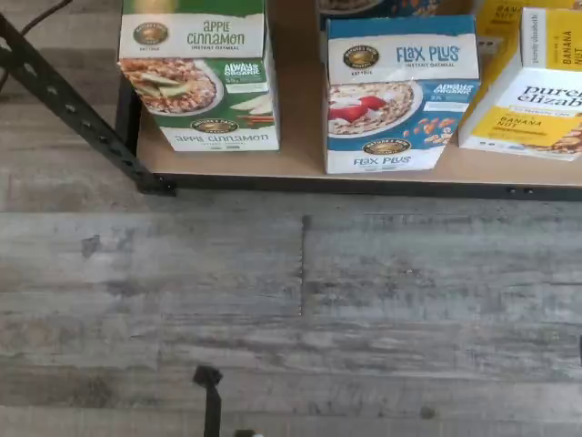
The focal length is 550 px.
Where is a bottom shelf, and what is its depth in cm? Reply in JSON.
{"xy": [300, 163], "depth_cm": 65.2}
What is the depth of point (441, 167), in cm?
64.7
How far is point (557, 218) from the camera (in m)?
0.707
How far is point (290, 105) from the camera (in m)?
0.667
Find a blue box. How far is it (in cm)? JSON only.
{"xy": [401, 91], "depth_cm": 46.6}
